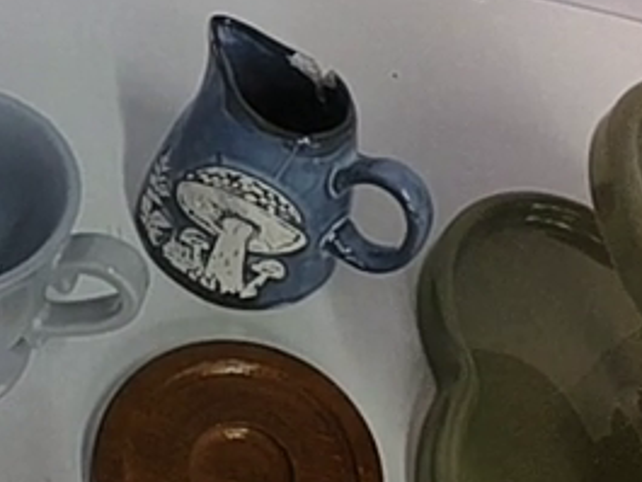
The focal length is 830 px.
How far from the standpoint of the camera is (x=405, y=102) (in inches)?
18.76

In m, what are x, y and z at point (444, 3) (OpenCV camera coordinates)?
(0.089, -0.165, 0.564)

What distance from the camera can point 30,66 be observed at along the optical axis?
1.323 feet

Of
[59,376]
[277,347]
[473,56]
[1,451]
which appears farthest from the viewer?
[473,56]

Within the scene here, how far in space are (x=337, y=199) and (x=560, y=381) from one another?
0.144 metres

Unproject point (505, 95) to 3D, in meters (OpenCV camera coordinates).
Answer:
(0.118, -0.091, 0.515)

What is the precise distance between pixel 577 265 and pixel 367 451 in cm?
17.7

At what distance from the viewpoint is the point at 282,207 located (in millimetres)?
318

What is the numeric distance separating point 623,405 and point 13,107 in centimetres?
30.5

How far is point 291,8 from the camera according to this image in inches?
19.82

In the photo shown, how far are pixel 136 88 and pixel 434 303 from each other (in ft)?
0.613

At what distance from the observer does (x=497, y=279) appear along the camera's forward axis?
0.403 meters

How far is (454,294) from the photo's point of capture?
1.263 feet

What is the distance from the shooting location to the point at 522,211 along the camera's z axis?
1.415 feet

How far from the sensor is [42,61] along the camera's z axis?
40.7 centimetres

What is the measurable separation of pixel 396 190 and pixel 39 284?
0.453 feet

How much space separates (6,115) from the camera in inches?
10.04

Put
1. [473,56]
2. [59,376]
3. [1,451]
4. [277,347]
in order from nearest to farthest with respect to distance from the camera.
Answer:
[1,451] < [59,376] < [277,347] < [473,56]

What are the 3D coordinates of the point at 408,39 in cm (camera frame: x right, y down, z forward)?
(5.7, -12.8, 51.9)

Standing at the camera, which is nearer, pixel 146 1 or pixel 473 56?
pixel 146 1

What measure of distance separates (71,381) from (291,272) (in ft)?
0.330

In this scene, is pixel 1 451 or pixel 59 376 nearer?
pixel 1 451
